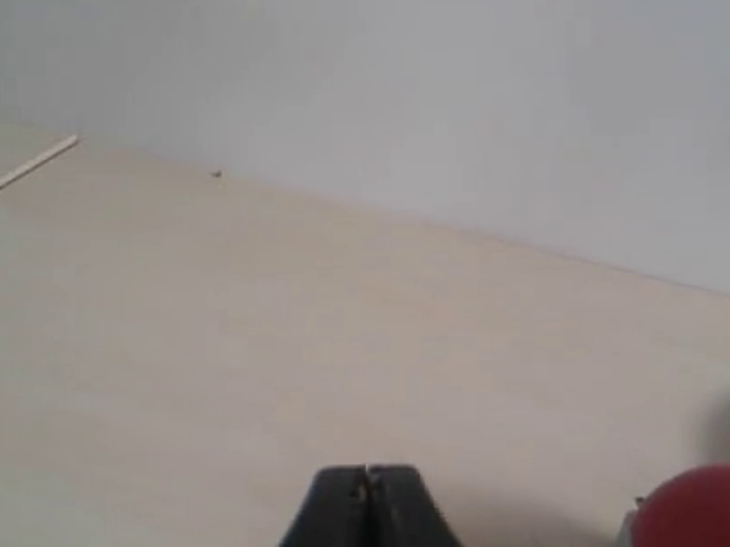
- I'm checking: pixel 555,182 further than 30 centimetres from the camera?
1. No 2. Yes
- 2.
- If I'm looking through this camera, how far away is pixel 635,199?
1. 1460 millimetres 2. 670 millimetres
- 2.
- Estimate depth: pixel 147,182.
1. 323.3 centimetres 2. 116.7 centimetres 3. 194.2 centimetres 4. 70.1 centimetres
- 4.
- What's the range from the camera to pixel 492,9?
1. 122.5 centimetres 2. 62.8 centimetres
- 2.
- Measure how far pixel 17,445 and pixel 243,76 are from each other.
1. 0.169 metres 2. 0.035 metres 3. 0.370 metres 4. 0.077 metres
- 3.
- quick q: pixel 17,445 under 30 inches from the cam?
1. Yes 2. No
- 1.
